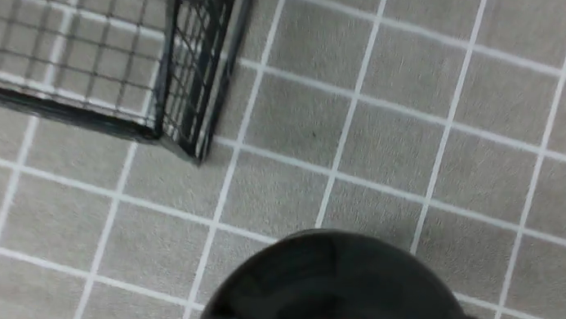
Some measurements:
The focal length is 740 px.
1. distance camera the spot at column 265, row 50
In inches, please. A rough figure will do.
The depth is 14 inches.
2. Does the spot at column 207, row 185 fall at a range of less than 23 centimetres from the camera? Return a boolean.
false
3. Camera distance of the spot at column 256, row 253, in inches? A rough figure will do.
The camera is 13 inches from the spot at column 256, row 253.
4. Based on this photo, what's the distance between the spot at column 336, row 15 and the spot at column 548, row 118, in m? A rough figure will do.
roughly 0.12 metres
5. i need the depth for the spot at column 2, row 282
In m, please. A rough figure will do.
Maybe 0.35 metres.
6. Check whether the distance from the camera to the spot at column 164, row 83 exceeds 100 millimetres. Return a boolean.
true
